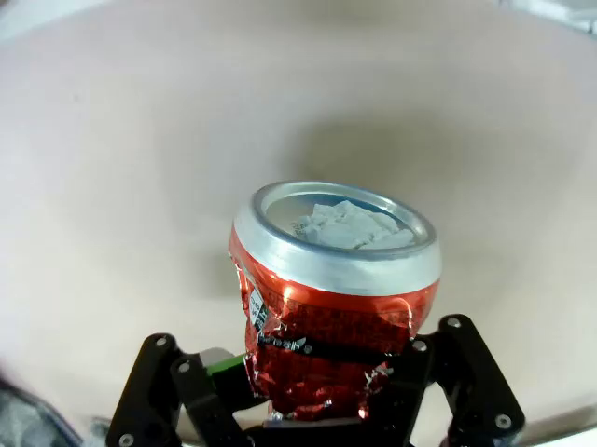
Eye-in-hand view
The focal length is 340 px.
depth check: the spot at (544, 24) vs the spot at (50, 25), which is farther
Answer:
The spot at (50, 25).
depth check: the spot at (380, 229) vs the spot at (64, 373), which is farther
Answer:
The spot at (64, 373).
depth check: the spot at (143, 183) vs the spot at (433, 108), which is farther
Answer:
The spot at (143, 183).
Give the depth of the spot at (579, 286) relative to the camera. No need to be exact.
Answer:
13 cm.
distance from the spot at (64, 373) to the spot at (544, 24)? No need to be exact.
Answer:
38 cm.
